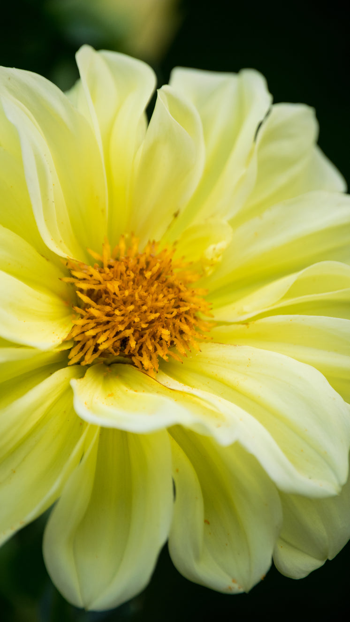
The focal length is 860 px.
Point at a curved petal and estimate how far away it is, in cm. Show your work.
Position in the image: (115, 118)
Edges: (109, 53), (117, 241)
Apparent size = sqrt((117 - 109)^2 + (241 - 53)^2) = 188 px
Actual size ≈ 3.0 cm
Depth = focal length * actual size / apparent size = 860 * 3.0 / 188 = 13.7 cm
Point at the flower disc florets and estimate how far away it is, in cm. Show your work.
Position in the image: (135, 307)
Edges: (73, 307), (208, 309)
Apparent size = sqrt((208 - 73)^2 + (309 - 307)^2) = 135 px
Actual size ≈ 2.1 cm
Depth = focal length * actual size / apparent size = 860 * 2.1 / 135 = 13.4 cm
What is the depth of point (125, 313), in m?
0.130
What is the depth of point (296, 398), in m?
0.122
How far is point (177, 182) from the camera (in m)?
0.138
